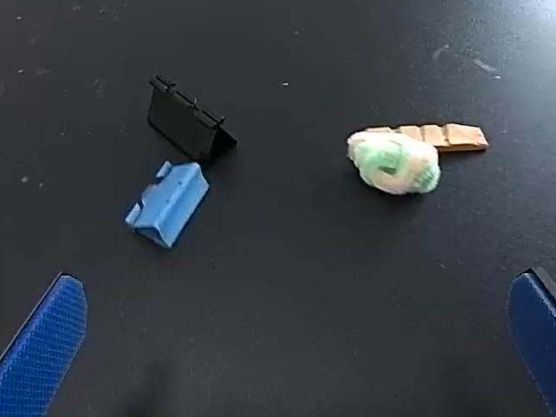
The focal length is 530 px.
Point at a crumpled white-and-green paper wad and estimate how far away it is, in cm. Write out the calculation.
Location: (393, 160)
Edge pixels: (353, 164), (438, 159)
Apparent size = sqrt((438 - 353)^2 + (164 - 159)^2) = 85 px
Actual size ≈ 3.4 cm
Depth = focal length * actual size / apparent size = 530 * 3.4 / 85 = 21.2 cm
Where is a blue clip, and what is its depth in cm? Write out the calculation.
Location: (166, 205)
Edge pixels: (145, 236), (194, 163)
Apparent size = sqrt((194 - 145)^2 + (236 - 163)^2) = 88 px
Actual size ≈ 3.4 cm
Depth = focal length * actual size / apparent size = 530 * 3.4 / 88 = 20.5 cm
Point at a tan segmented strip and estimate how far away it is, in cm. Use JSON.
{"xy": [453, 139], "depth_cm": 22.4}
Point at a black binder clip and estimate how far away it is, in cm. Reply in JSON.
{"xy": [190, 124], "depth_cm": 21.2}
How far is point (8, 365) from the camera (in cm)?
7.6
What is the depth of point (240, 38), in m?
0.269
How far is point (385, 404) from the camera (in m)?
0.158
